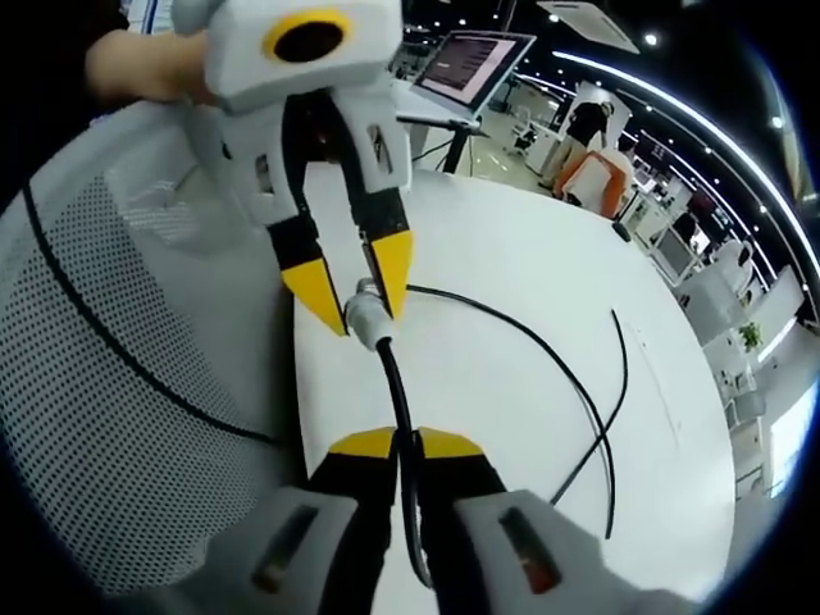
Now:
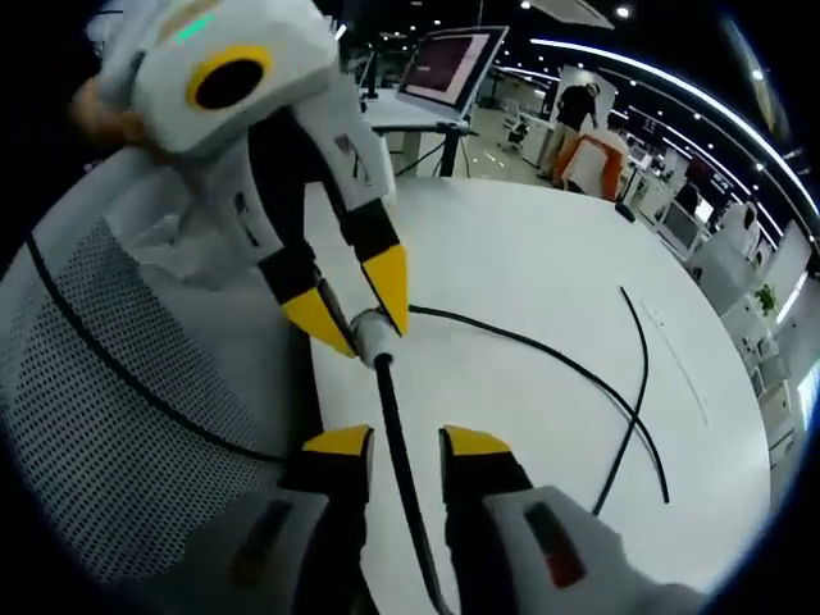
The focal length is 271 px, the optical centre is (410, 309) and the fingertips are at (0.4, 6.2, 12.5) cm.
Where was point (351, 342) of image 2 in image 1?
[344, 320]
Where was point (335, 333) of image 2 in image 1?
[332, 310]
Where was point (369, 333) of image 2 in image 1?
[370, 315]
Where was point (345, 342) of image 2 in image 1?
[339, 320]
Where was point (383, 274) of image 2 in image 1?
[387, 258]
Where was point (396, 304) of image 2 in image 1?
[394, 288]
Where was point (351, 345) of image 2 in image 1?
[343, 323]
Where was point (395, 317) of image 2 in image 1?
[391, 300]
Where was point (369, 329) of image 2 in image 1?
[369, 311]
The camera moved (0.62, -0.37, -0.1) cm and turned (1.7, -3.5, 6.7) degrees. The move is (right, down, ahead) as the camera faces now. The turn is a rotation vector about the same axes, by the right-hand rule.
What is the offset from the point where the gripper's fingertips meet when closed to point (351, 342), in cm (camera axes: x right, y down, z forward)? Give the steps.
Same point in image 1: (344, 320)
Lens distortion: small
Corrected for the turn = (344, 320) rotated by (-1.7, 3.5, -6.7) degrees = (363, 334)
Shift in x = 363 - 351 = 12 px
Pixels from centre = 363 - 410 = -47 px
Depth = (focal length * move right - pixels from centre * move ahead) / shift = (271 * 0.62 - (-47) * (-0.1)) / 12 = (168.02 - 4.7) / 12 = 163.32 / 12 = 13.6 cm
Right of the camera = (x - centre x) * depth / focal length = (351 - 410) * 13.6 / 271 = -3.0 cm
Down from the camera = (y - centre y) * depth / focal length = (342 - 309) * 13.6 / 271 = 1.7 cm
Offset = (right, down, depth) - fingertips = (-3.0, 1.7, 13.6) - (0.4, 6.2, 12.5) = (-3.4, -4.5, 1.1) cm
If I closed now, would that point be between the fingertips? no
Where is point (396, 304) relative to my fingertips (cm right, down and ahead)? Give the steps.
Same point in image 1: (394, 288)
Lens distortion: small
Corrected for the turn = (394, 288) rotated by (-1.7, 3.5, -6.7) degrees = (409, 297)
Shift in x = 409 - 396 = 13 px
Pixels from centre = 409 - 410 = -1 px
Depth = (focal length * move right - pixels from centre * move ahead) / shift = (271 * 0.62 - (-1) * (-0.1)) / 13 = (168.02 - 0.1) / 13 = 167.92 / 13 = 12.9 cm
Right of the camera = (x - centre x) * depth / focal length = (396 - 410) * 12.9 / 271 = -0.7 cm
Down from the camera = (y - centre y) * depth / focal length = (304 - 309) * 12.9 / 271 = -0.2 cm
Offset = (right, down, depth) - fingertips = (-0.7, -0.2, 12.9) - (0.4, 6.2, 12.5) = (-1.1, -6.4, 0.4) cm
If I closed now, would that point be between the fingertips? no
